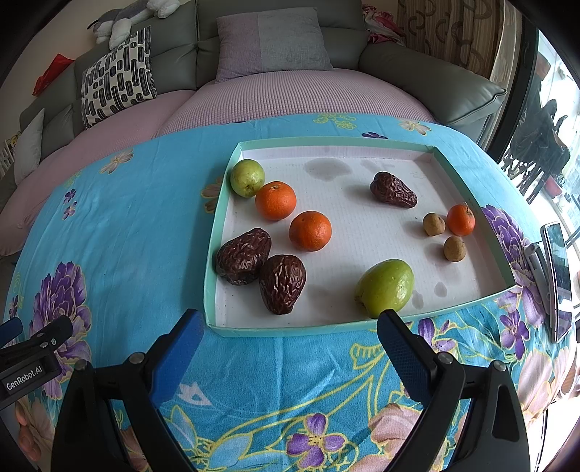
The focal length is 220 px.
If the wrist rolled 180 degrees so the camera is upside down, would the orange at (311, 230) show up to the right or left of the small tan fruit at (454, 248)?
right
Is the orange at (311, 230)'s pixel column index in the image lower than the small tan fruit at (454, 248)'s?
yes
